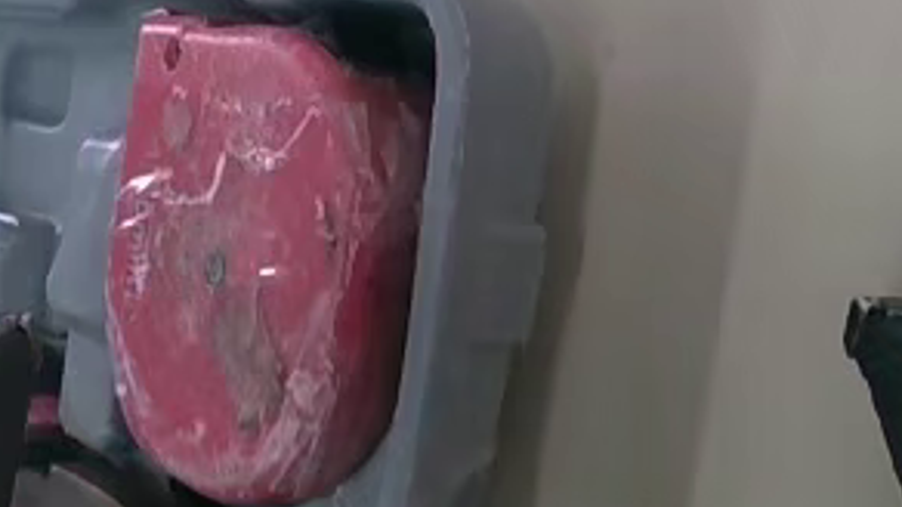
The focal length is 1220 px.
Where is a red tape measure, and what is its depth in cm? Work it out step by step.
Pixel: (267, 261)
Endpoints: (229, 505), (287, 26)
Apparent size = sqrt((287 - 229)^2 + (505 - 26)^2) = 482 px
Physical size ≈ 5.6 cm
Depth = focal length * physical size / apparent size = 1220 * 5.6 / 482 = 14.2 cm
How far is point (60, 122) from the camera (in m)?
0.199
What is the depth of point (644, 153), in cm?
12.7
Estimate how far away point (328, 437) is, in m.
0.129
